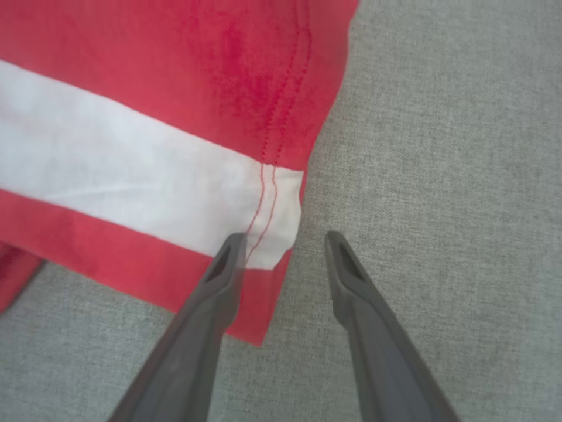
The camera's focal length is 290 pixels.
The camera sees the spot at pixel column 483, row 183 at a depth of 11 cm.
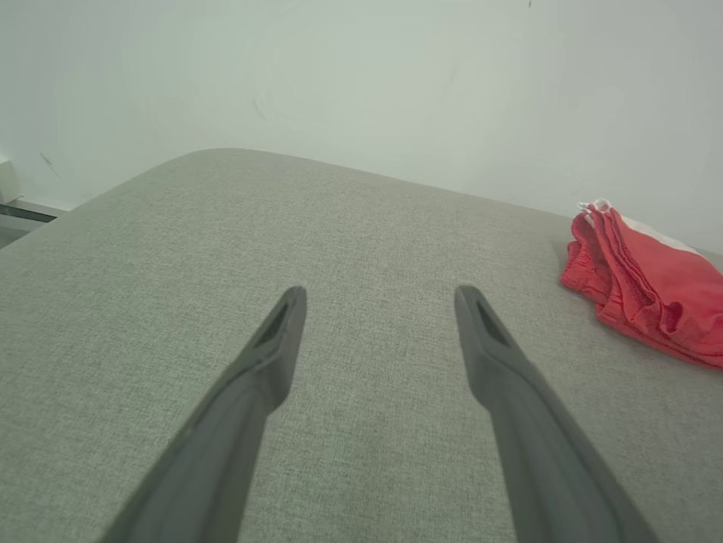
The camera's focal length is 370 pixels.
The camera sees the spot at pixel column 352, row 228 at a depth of 35 cm.
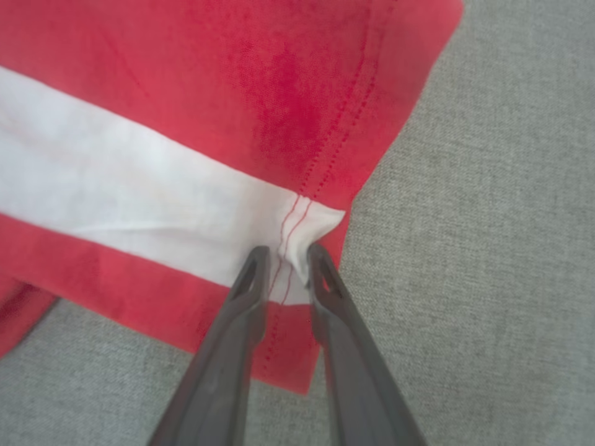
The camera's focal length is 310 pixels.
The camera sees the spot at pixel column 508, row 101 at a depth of 12 cm.
